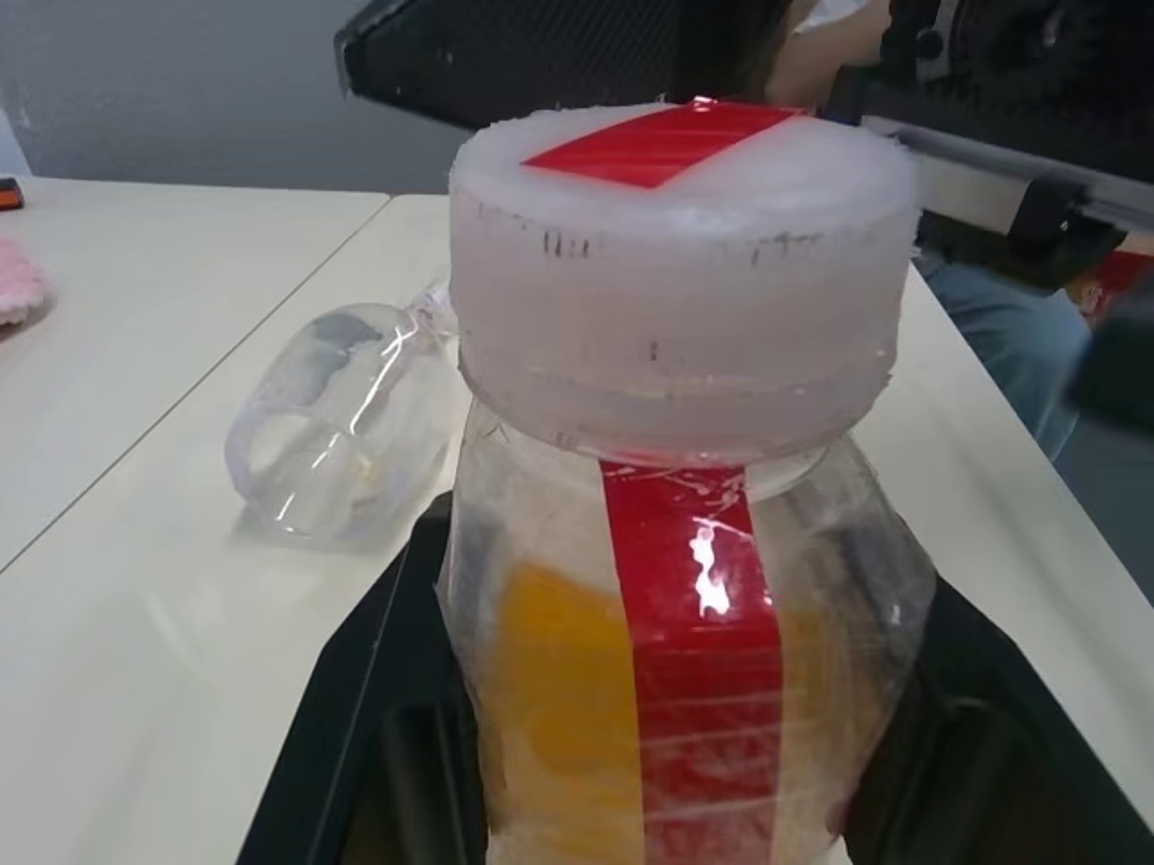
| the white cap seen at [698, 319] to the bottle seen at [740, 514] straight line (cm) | 1.7 |
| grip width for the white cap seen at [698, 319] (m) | 0.024 |
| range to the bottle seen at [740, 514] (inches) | 2.3 |
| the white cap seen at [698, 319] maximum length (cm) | 3.8 |
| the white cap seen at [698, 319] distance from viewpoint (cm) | 5.3 |
